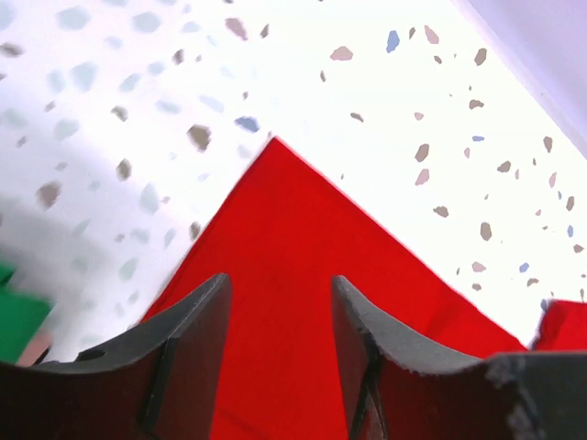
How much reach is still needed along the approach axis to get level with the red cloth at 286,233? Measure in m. 0.109
